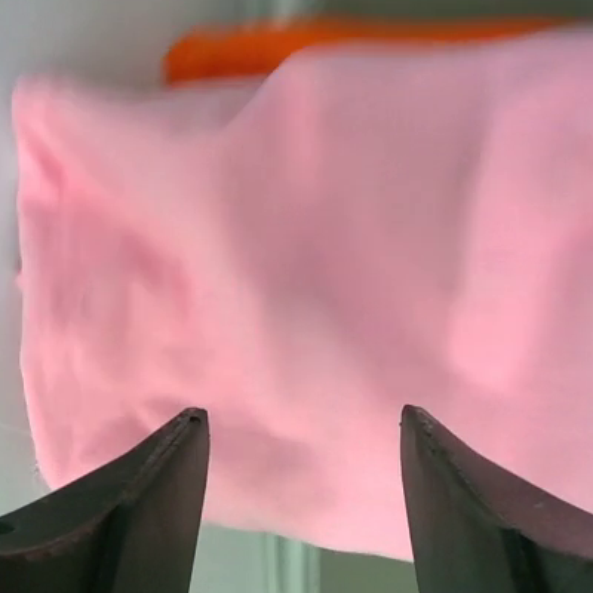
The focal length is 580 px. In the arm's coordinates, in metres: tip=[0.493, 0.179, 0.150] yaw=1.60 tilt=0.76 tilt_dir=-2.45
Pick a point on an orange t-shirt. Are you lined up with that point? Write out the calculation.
Orange t-shirt: at (263, 51)
Where the gripper would land if lowered straight down: (407, 348)
Error right in the image ≈ -0.072 m
Error up in the image ≈ 0.107 m
Image right, in the arm's axes = (cos(yaw), sin(yaw)) = (cos(1.60), sin(1.60)) = (-0.029, 1.000)
Image up, in the arm's axes = (-sin(yaw), cos(yaw)) = (-1.000, -0.029)
Move = error right × image right + error up × image up = -0.072 × (-0.029, 1.000) + 0.107 × (-1.000, -0.029) = (-0.105, -0.075) m
New position = tip + move = (0.493, 0.179) + (-0.105, -0.075) = (0.388, 0.104) m
Length of the move = √((-0.105)² + (-0.075)²) = 0.129 m
Lined up (within 0.02 m)? 0.129 ≥ 0.02, so no
